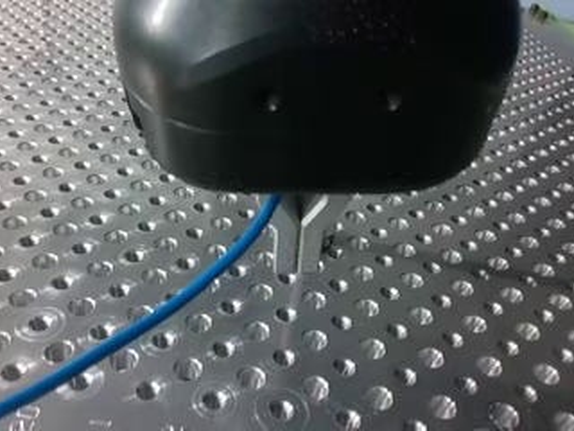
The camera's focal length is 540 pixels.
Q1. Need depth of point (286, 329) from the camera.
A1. 0.188 m

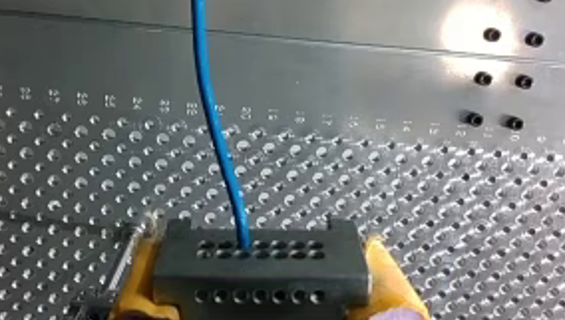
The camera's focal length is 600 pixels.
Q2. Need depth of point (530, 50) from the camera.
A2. 0.439 m

